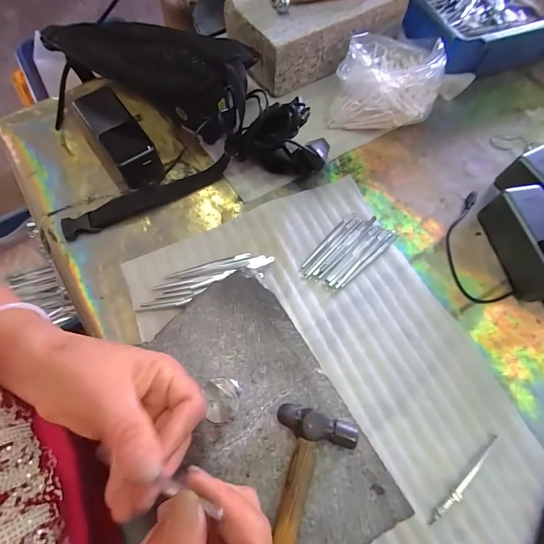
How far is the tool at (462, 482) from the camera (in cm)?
29.5
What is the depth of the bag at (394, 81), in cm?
44.6
